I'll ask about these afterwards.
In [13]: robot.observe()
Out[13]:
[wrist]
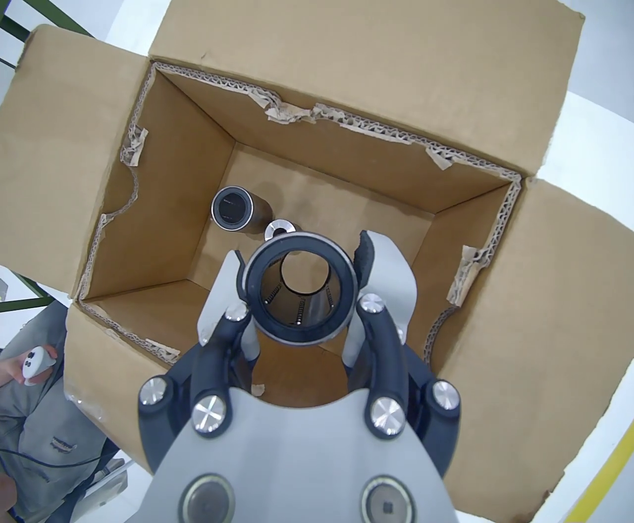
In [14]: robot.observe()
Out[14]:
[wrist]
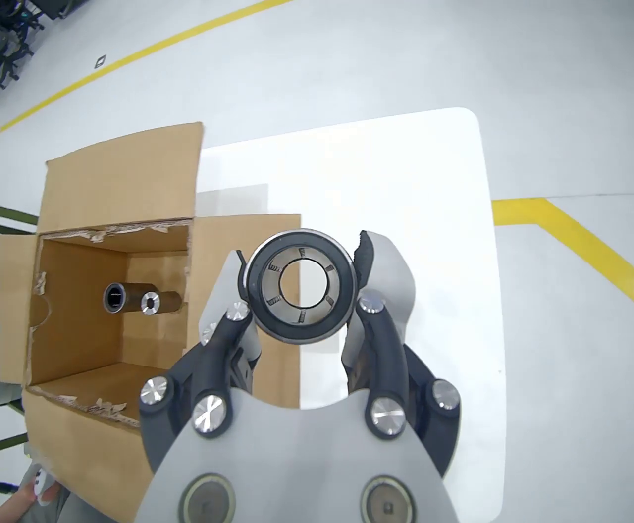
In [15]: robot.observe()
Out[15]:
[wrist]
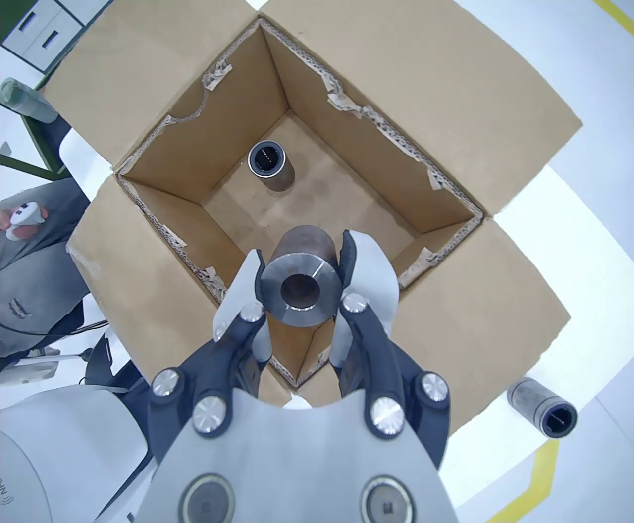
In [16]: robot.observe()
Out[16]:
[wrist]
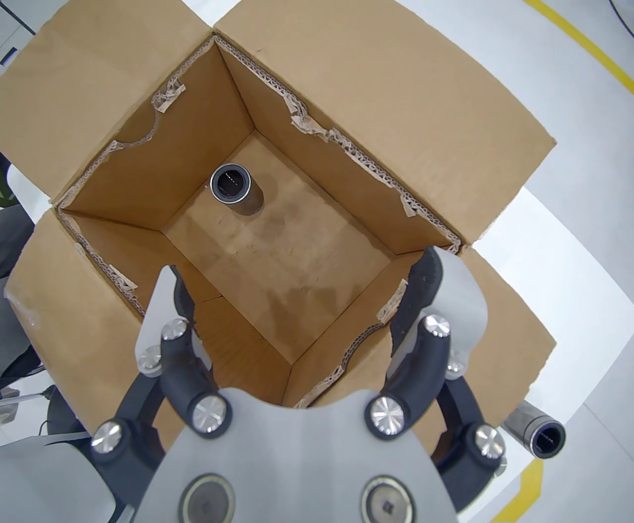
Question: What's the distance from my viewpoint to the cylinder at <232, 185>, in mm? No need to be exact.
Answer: approx. 315mm

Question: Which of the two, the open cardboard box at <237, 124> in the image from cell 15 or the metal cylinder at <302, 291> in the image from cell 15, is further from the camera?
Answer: the open cardboard box

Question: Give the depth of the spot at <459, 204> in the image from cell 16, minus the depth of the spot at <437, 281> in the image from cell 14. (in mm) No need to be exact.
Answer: -144mm

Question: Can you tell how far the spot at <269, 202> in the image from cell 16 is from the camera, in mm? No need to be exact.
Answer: approx. 353mm

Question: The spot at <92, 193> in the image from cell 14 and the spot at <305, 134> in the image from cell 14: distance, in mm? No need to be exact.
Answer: approx. 331mm

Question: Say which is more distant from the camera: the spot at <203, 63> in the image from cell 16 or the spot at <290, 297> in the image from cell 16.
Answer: the spot at <290, 297> in the image from cell 16

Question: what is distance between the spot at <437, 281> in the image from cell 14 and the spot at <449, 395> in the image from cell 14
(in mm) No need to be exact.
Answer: approx. 294mm

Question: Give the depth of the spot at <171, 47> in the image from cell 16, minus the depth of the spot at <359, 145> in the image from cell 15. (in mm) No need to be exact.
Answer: -71mm

